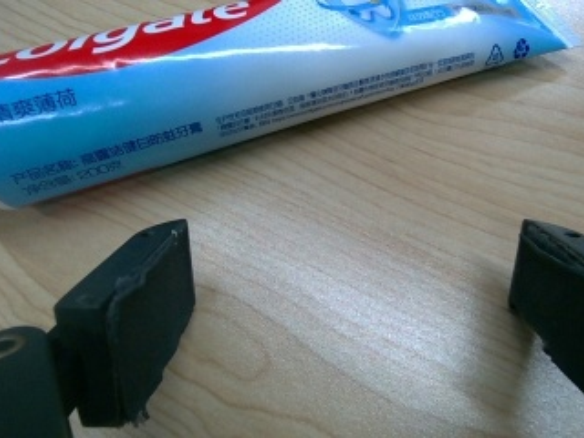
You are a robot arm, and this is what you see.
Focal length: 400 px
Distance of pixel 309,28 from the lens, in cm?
Close to 11.1 cm.
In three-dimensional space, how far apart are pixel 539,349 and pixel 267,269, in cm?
Approximately 7.1 cm.
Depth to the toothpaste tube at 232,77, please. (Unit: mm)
The depth is 106 mm.
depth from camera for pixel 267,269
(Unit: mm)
It's about 108 mm away.
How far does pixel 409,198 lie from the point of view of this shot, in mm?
It's roughly 116 mm from the lens.
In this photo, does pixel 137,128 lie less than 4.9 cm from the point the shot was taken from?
no
